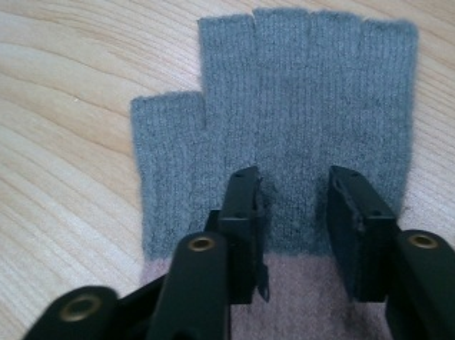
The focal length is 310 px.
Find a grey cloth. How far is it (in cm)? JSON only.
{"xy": [308, 79], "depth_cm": 13.1}
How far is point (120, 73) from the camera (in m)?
0.137
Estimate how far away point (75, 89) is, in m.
0.135
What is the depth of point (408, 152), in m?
0.120
